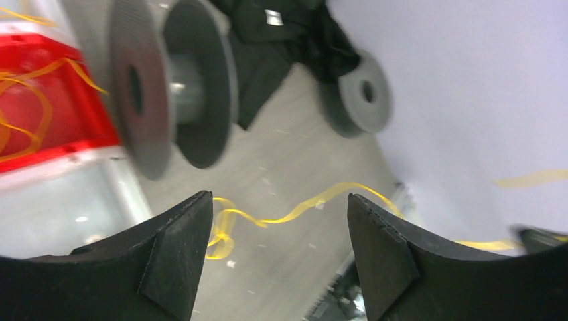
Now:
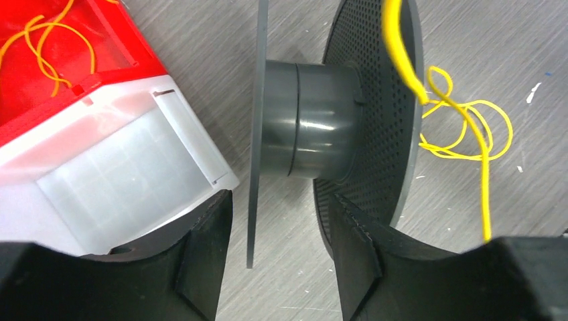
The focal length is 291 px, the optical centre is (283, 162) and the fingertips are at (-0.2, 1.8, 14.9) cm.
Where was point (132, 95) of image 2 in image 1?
[99, 158]
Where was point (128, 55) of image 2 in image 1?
[97, 128]
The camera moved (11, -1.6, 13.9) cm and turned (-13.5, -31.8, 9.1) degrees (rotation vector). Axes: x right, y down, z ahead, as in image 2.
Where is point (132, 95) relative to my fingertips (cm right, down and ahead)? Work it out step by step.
Match in image 1: (99, 158)
Lens distortion: small
With the camera's turn undone = (99, 158) rotated by (13.5, 31.8, -9.1) degrees = (275, 106)
Shift in x = 275 - 132 = 143 px
Pixels from centre = 275 - 283 = -8 px
Depth = (focal length * move right - pixels from centre * move ahead) / shift = (291 * 11 - (-8) * 13.9) / 143 = (3201 - (-111.2)) / 143 = 3312.2 / 143 = 23.2 cm
Right of the camera = (x - centre x) * depth / focal length = (132 - 283) * 23.2 / 291 = -12.0 cm
Down from the camera = (y - centre y) * depth / focal length = (95 - 162) * 23.2 / 291 = -5.3 cm
From the fingertips = (right, down, depth) - fingertips = (-12.0, -5.3, 23.2) - (-0.2, 1.8, 14.9) = (-11.8, -7.1, 8.3) cm
Would the fingertips close on that exact spot? no
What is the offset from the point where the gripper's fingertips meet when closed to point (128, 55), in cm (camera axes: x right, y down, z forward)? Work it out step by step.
Match in image 1: (97, 128)
Lens distortion: small
With the camera's turn undone = (97, 128) rotated by (13.5, 31.8, -9.1) degrees = (268, 81)
Shift in x = 268 - 128 = 140 px
Pixels from centre = 268 - 283 = -15 px
Depth = (focal length * move right - pixels from centre * move ahead) / shift = (291 * 11 - (-15) * 13.9) / 140 = (3201 - (-208.5)) / 140 = 3409.5 / 140 = 24.4 cm
Right of the camera ≈ -13.2 cm
Down from the camera ≈ -9.1 cm
From the fingertips = (right, down, depth) - fingertips = (-13.2, -9.1, 24.4) - (-0.2, 1.8, 14.9) = (-13.0, -10.9, 9.5) cm
Would the fingertips close on that exact spot? no
